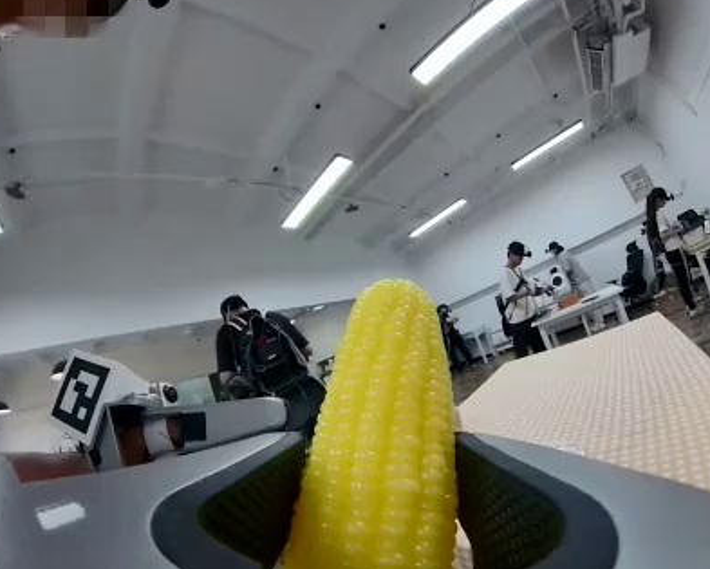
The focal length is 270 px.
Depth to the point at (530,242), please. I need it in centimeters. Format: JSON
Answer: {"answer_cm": 443.0}
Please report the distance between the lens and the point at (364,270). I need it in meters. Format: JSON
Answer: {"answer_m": 5.278}
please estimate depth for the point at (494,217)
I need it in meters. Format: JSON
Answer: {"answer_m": 4.912}
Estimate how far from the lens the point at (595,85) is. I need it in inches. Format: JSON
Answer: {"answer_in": 82.8}
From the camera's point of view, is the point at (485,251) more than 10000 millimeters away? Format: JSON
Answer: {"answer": false}
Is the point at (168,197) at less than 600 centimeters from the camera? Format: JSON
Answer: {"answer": true}
